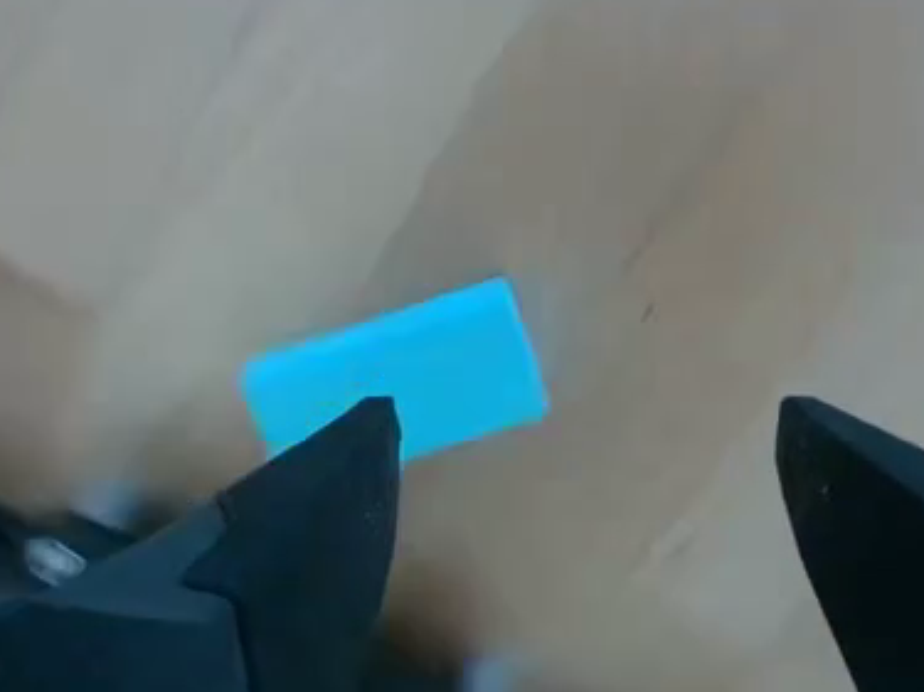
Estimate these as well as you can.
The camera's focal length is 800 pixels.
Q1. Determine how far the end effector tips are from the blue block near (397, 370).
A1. Approx. 7.4 centimetres

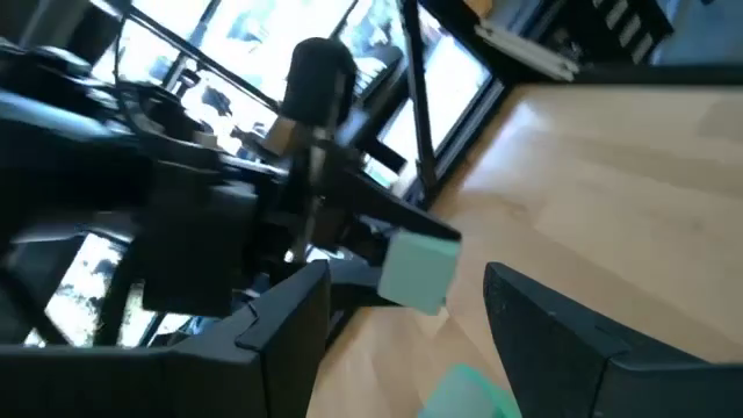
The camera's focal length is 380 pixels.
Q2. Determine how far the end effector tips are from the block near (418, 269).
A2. Approx. 6.9 centimetres

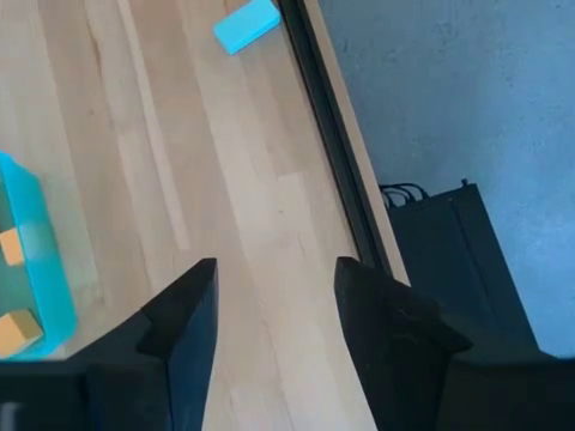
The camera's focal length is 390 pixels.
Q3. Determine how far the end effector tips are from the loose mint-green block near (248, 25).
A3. Approx. 33.7 centimetres

